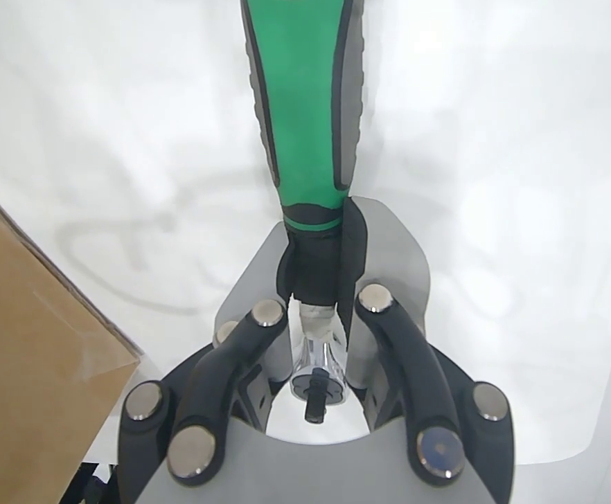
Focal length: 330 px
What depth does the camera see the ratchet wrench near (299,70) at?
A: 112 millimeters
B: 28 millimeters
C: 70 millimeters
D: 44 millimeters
C
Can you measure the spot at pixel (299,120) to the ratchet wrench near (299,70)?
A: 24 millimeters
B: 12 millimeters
B
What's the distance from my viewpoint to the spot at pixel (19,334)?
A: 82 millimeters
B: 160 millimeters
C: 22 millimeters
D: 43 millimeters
B
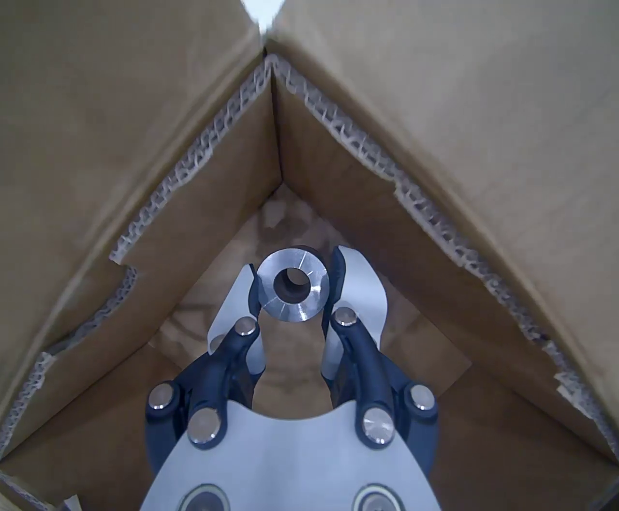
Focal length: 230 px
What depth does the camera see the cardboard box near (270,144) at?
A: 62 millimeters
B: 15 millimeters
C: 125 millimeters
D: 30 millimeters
C
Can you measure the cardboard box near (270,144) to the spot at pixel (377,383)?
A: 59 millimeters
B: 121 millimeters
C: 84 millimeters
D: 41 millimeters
B
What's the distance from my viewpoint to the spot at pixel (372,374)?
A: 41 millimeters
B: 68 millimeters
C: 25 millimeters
B
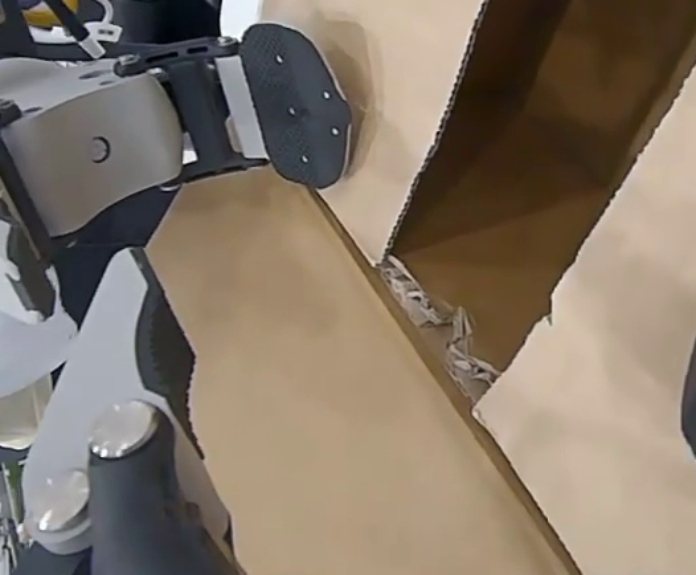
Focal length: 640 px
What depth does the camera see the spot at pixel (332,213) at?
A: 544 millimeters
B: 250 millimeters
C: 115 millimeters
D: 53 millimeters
B
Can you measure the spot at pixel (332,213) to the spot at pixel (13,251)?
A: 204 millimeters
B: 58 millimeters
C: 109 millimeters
C
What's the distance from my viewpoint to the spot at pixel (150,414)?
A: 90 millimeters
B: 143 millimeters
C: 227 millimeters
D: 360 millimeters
A
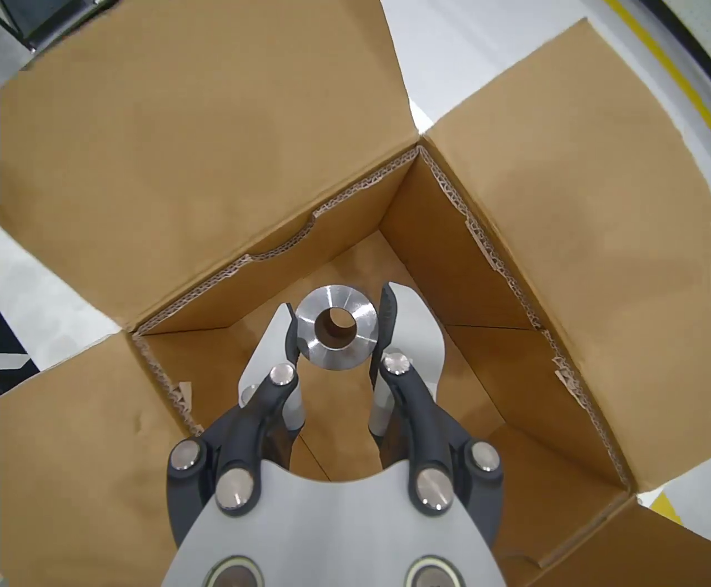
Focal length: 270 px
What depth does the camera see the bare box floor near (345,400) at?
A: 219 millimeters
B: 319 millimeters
B
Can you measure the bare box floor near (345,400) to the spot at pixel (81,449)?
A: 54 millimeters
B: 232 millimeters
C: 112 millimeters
B
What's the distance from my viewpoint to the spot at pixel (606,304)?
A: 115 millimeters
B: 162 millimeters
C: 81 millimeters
B
